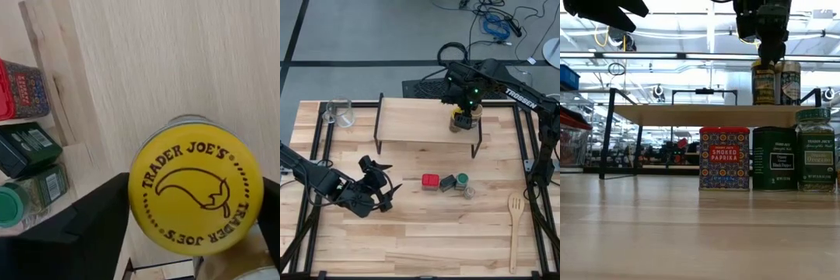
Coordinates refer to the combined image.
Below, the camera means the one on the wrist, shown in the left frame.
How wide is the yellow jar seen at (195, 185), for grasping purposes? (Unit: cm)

The yellow jar seen at (195, 185) is approximately 4.6 cm in width.

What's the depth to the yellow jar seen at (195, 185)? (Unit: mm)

From where the picture was taken, the yellow jar seen at (195, 185) is about 85 mm away.

